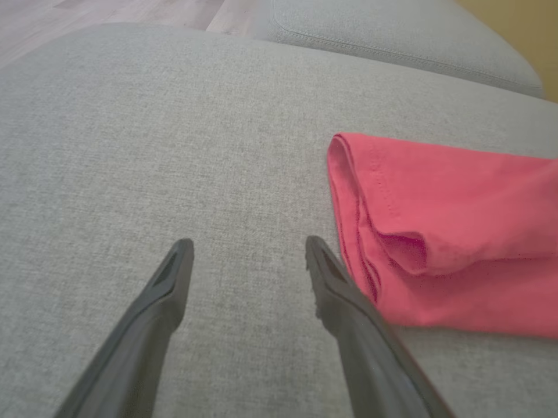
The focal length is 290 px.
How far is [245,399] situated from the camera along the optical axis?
0.319 feet

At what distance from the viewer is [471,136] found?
0.23m

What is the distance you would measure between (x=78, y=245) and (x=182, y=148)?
0.08 m

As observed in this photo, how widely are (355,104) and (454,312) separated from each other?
169mm

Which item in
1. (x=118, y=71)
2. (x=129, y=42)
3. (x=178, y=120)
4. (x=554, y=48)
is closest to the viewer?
(x=178, y=120)

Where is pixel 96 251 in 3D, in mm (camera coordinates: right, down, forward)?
(-82, 19, 118)

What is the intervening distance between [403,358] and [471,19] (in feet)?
2.84

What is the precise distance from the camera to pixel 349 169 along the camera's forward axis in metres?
0.17

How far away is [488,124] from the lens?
9.96 inches

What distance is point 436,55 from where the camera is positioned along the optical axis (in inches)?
20.11

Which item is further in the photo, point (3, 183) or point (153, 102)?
point (153, 102)

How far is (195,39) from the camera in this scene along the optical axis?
0.29 metres

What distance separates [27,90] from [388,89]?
0.968 ft

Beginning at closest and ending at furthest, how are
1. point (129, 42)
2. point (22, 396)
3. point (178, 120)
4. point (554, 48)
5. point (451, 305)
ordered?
point (22, 396) → point (451, 305) → point (178, 120) → point (129, 42) → point (554, 48)

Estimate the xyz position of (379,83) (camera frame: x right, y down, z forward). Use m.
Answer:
(0.092, -0.115, 0.275)

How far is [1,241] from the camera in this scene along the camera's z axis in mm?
112

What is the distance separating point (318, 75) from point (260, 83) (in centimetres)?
6.2

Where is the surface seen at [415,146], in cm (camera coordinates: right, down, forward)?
(8.3, -3.8, 18.3)

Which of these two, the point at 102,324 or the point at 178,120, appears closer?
the point at 102,324

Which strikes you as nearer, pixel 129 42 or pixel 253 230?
pixel 253 230

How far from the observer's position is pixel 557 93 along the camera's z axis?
589 millimetres

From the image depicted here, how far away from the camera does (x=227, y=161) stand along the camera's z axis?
0.17 m

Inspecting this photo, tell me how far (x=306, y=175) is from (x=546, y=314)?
12.9 centimetres
